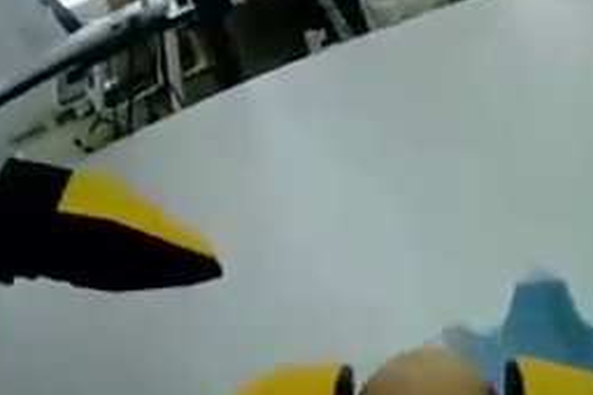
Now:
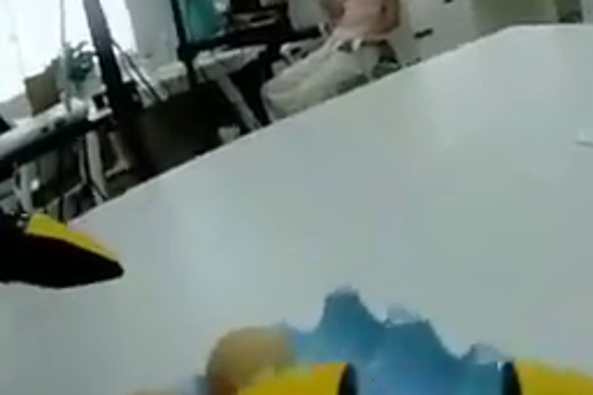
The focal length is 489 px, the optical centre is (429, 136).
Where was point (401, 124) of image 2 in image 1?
[536, 41]
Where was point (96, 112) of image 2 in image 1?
[177, 9]
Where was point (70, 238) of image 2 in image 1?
[129, 197]
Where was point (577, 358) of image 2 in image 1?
out of view
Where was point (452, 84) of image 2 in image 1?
[585, 3]
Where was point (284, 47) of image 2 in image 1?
out of view
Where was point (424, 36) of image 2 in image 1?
out of view
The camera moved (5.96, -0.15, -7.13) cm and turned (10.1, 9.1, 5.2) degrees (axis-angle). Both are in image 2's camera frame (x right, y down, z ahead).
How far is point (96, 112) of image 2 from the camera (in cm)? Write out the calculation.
Match in image 1: (177, 9)
Lens distortion: too large to triangulate
Depth by eye: about 60.8 cm
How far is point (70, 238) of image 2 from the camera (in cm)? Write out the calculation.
Match in image 1: (129, 197)
Lens distortion: too large to triangulate
Depth by eye: about 16.1 cm
